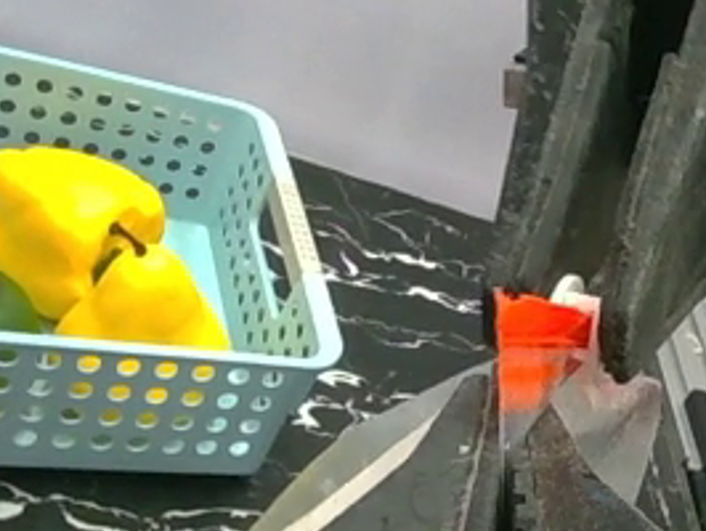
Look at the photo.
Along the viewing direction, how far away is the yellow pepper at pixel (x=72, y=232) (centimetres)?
Maybe 49.3 centimetres.
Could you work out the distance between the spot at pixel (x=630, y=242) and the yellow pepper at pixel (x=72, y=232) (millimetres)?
I'd say 389 millimetres.
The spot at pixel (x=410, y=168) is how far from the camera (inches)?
Roughly 31.4 inches.
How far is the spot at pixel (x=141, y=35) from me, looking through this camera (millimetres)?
The depth is 750 millimetres.
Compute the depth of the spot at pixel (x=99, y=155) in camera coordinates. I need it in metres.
Close to 0.590 metres.
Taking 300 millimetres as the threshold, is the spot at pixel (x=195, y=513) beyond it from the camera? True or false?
true
